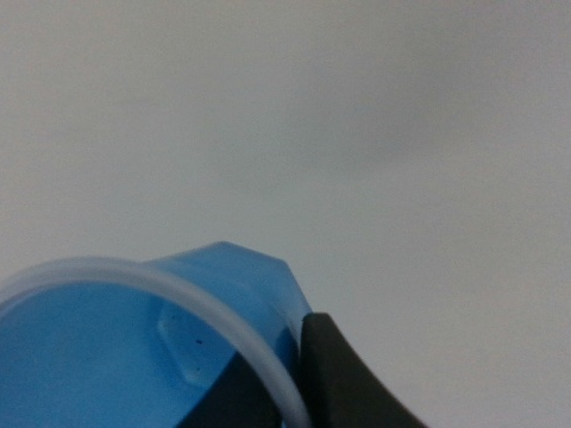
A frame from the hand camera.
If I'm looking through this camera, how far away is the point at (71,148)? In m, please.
0.232 m

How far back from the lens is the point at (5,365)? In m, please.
0.158 m

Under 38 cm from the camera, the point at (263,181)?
Yes

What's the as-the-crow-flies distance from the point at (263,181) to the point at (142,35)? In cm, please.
8.1 cm

